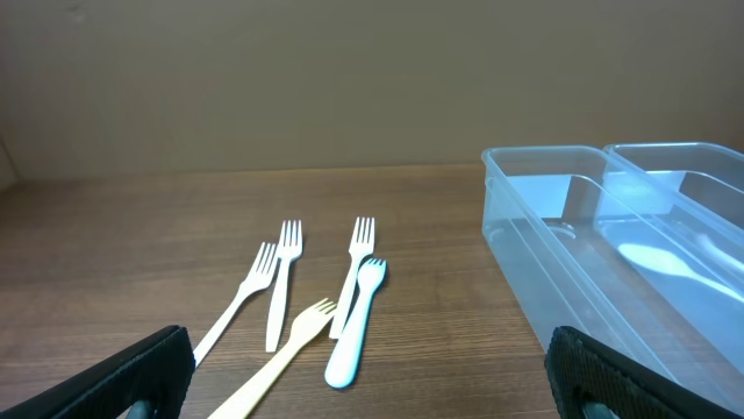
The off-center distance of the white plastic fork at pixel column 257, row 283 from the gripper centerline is 0.12 metres to the left.
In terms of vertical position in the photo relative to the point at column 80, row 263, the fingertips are further down.
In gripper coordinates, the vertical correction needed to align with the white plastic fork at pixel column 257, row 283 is 0.16 metres down.
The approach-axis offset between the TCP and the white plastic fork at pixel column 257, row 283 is 0.23 metres.
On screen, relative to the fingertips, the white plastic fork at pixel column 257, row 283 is higher.
